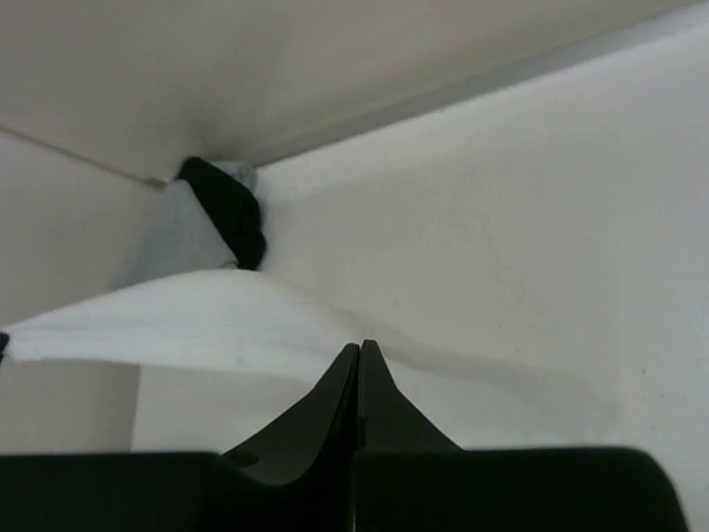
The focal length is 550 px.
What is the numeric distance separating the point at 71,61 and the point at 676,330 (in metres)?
0.620

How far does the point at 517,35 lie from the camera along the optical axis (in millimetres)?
494

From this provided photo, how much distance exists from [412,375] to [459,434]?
0.071m

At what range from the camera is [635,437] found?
1.239 ft

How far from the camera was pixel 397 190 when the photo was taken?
1.865ft

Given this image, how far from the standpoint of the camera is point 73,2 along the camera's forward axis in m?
0.488

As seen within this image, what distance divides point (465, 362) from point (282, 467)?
424mm

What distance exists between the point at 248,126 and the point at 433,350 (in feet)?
1.280

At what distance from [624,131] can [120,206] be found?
2.462 feet

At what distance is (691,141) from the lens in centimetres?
39.7

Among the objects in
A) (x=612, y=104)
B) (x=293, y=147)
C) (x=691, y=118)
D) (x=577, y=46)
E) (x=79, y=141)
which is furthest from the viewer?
(x=79, y=141)

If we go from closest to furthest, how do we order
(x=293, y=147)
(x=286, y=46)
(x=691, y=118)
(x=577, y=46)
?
(x=691, y=118) < (x=577, y=46) < (x=286, y=46) < (x=293, y=147)

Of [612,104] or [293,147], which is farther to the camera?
[293,147]

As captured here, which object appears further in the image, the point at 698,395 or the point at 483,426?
the point at 483,426

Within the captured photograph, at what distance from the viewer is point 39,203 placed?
0.795m

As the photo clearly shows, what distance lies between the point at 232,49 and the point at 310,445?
0.531 m

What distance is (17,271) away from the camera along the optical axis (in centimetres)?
76.1

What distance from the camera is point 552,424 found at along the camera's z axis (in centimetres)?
41.7

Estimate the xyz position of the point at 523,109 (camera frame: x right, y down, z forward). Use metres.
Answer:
(0.155, -0.143, 0.495)

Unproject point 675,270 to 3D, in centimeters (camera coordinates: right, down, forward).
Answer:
(23.5, 0.3, 38.5)

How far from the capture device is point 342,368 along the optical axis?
12.3 cm

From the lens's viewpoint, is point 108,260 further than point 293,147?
Yes

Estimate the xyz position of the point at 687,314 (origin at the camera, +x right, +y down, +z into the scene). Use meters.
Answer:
(0.238, 0.034, 0.374)
